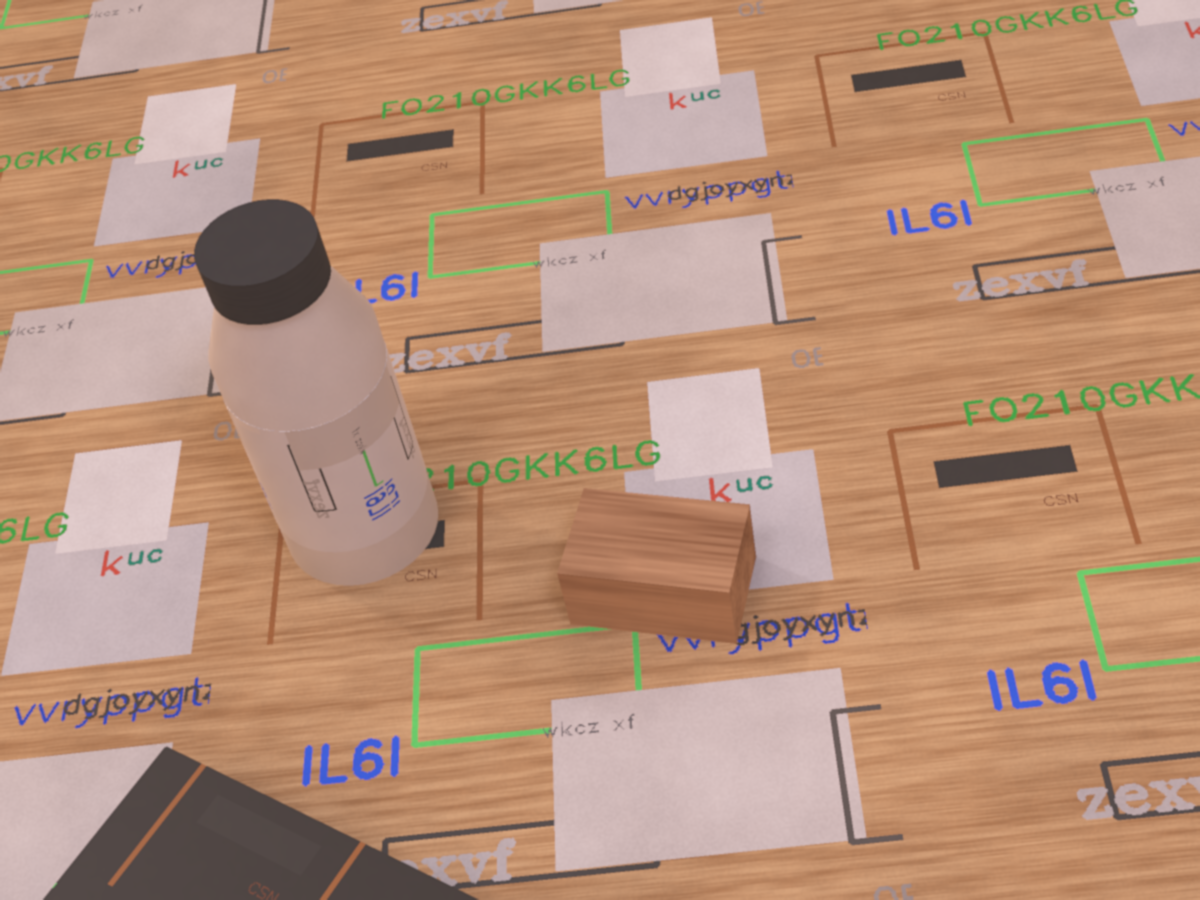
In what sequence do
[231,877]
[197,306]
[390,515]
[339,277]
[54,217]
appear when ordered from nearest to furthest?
[231,877], [339,277], [390,515], [197,306], [54,217]

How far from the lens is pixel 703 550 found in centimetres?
45.8

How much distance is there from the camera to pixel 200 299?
58.1 cm

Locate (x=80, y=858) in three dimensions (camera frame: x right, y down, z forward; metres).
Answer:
(-0.122, 0.096, 0.425)

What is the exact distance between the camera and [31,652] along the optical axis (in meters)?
0.496

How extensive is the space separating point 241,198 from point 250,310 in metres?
0.197

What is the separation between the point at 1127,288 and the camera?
52.8 cm

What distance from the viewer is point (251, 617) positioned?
19.41 inches

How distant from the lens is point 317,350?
1.432ft

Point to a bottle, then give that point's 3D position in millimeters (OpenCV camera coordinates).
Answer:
[313, 396], at (-70, -13, 440)

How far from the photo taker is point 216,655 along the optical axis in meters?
0.486

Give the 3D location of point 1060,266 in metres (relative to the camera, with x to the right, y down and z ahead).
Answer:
(0.136, -0.054, 0.537)

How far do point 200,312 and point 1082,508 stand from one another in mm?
279

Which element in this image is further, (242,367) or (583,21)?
(583,21)

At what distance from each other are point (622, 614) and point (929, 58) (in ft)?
0.814

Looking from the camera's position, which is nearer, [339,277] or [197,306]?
[339,277]

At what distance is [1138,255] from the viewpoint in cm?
53.6

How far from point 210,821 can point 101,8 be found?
0.389 m
